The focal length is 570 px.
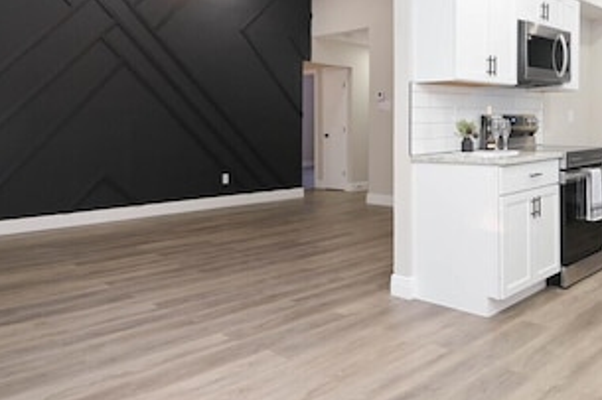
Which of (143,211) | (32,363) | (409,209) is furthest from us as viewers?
(143,211)

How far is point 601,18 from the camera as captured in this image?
5507mm

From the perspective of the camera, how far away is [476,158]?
11.1 ft

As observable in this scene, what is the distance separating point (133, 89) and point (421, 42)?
14.6 ft

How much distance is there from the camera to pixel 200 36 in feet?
24.7

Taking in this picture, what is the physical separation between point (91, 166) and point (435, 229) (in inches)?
182

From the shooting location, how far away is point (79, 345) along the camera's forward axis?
331cm

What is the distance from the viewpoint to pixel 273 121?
847 centimetres

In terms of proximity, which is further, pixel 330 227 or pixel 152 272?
pixel 330 227

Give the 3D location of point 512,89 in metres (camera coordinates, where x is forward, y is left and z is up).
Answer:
(4.62, -1.82, 0.95)

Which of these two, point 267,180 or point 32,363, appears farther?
point 267,180

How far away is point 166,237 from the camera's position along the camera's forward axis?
6.15 m

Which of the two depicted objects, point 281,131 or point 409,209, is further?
point 281,131

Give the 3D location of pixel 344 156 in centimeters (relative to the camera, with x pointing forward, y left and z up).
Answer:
(992, -80, 79)

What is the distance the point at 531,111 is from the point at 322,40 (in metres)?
4.78

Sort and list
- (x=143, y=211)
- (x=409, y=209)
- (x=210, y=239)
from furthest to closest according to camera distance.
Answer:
(x=143, y=211) > (x=210, y=239) > (x=409, y=209)

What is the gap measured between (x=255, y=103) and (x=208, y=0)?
61.3 inches

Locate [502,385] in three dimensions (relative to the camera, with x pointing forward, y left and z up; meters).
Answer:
(2.57, -0.91, -0.82)

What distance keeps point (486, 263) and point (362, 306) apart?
0.85 metres

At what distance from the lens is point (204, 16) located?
24.8 ft

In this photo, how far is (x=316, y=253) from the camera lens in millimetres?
5250

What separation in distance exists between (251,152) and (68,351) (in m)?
5.31

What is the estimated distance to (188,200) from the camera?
776cm
